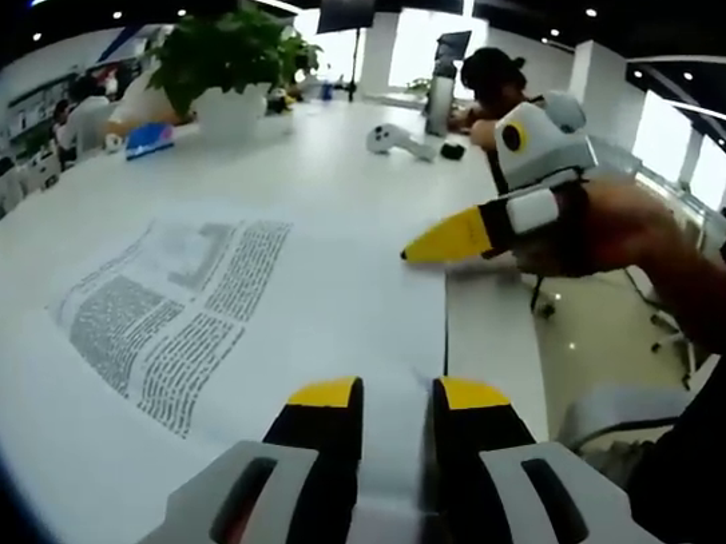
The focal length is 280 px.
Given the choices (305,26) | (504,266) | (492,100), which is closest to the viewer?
(504,266)

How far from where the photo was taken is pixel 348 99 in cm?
170.4

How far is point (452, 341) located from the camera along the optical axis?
6.28 inches

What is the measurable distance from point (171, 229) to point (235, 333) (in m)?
0.161

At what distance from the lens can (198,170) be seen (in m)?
0.374

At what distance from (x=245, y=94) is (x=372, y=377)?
0.571 m

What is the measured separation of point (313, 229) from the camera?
23.8 centimetres

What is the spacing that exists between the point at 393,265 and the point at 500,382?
110 mm

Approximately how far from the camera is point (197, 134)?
633 mm

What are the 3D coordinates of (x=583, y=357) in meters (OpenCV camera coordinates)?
(1.084, 0.448, 1.050)

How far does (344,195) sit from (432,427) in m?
0.263

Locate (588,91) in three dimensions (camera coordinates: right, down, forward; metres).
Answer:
(3.424, -2.810, 2.635)

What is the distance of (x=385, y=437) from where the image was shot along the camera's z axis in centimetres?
10.6

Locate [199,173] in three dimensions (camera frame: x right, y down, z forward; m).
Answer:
(-0.255, -0.147, 0.365)

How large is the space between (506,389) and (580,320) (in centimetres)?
163.4

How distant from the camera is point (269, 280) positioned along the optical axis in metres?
0.181

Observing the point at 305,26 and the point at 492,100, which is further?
the point at 305,26

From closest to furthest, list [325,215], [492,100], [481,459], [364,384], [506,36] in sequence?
[481,459] → [364,384] → [325,215] → [492,100] → [506,36]

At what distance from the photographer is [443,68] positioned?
2.039 feet

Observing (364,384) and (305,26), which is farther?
(305,26)

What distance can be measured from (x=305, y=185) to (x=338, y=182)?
0.044 m

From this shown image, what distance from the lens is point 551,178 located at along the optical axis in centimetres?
15.6

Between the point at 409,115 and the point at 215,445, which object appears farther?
the point at 409,115
